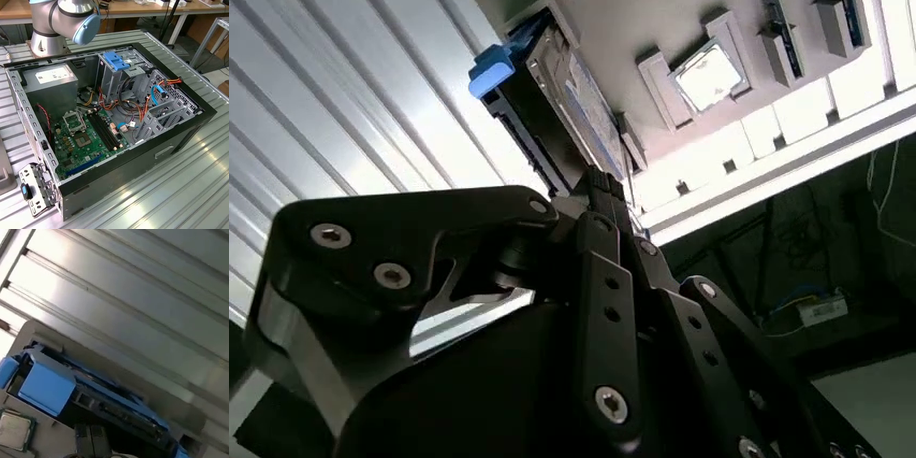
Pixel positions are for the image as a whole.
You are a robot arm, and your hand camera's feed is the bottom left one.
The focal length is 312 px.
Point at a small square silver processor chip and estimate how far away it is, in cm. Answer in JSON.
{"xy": [13, 429], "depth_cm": 31.1}
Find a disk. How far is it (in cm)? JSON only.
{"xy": [77, 390], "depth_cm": 17.6}
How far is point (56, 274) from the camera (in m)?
0.333
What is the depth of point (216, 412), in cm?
33.3
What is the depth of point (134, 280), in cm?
33.3
